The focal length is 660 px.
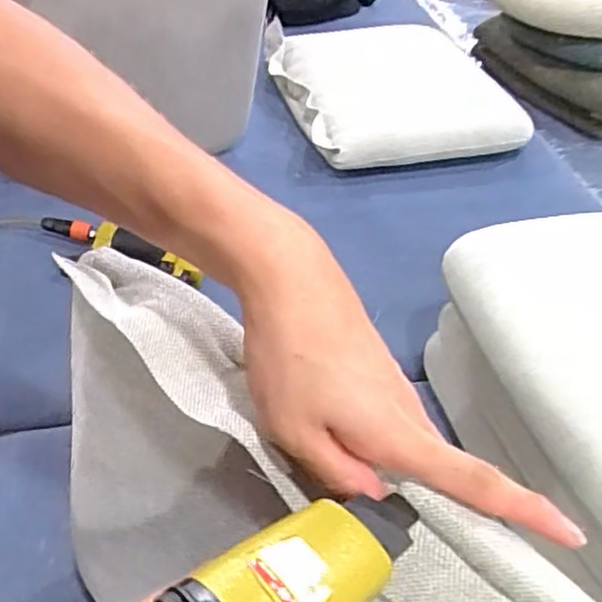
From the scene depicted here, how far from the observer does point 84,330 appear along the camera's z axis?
0.404 metres

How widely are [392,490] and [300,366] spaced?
78 millimetres

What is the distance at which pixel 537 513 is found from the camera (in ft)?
0.969

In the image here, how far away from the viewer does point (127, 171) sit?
0.992 feet

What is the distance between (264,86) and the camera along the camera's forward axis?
140.2cm

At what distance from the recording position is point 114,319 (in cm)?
34.0

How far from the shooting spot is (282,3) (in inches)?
64.42

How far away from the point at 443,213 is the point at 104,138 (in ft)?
2.996

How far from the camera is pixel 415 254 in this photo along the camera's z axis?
3.578ft

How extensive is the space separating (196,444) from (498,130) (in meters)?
1.022

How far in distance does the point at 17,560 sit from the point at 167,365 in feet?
1.381

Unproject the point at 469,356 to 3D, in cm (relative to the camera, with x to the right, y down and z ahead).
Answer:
(18.9, 6.8, 80.1)

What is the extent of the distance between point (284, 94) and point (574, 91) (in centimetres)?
63.9

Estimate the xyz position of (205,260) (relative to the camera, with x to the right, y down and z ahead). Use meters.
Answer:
(-0.045, -0.018, 0.304)

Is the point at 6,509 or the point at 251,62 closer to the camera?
the point at 6,509

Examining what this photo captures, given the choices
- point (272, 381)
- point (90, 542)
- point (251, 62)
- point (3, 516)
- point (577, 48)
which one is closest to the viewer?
point (272, 381)

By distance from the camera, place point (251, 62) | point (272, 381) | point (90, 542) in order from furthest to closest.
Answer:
point (251, 62) > point (90, 542) > point (272, 381)

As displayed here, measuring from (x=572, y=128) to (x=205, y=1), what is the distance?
0.908 meters

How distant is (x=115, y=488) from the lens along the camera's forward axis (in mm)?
443

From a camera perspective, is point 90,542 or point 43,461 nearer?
point 90,542

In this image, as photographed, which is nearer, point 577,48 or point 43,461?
point 43,461

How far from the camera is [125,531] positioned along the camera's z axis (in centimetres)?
45.4

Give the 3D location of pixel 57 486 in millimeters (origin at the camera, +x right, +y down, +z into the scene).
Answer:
(-265, 202, 678)
